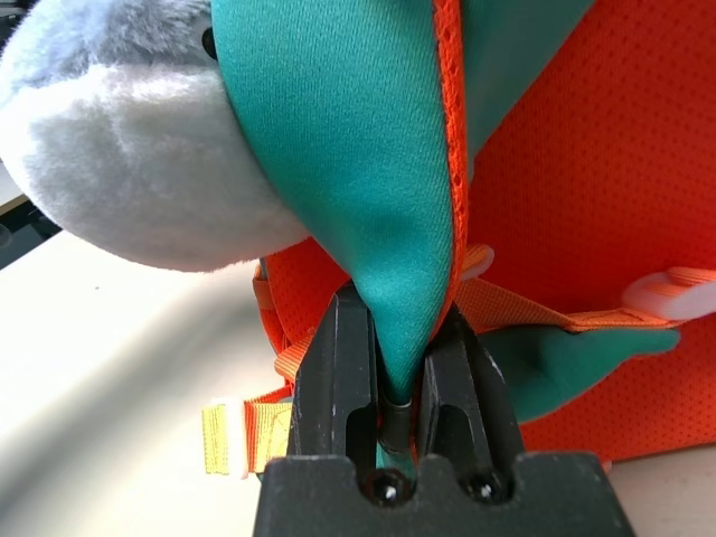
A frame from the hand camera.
- How far is the spot at pixel x=668, y=503 from me, looking through this camera, in metres? Answer in JSON.
- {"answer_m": 0.168}
- Judging from the image, how far is the spot at pixel x=668, y=503 from the spot at pixel x=685, y=187, in metres? Answer in JSON.
- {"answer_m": 0.123}
- Is the spot at pixel x=639, y=99 less than 0.2 m away from where the picture was taken? Answer in JSON.
- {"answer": true}
- Depth reading at the spot at pixel x=685, y=187, in metres? Answer in JSON.
- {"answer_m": 0.132}
- The spot at pixel x=248, y=444 and the spot at pixel x=506, y=34: distance, in metres? Answer in JSON.
- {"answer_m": 0.142}
- How far is the spot at pixel x=38, y=18 from where the picture was taken, in metres? Answer in JSON.
- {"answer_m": 0.094}
- How far is the spot at pixel x=688, y=364 from me, looking through this camera, in metres? Answer in JSON.
- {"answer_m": 0.150}
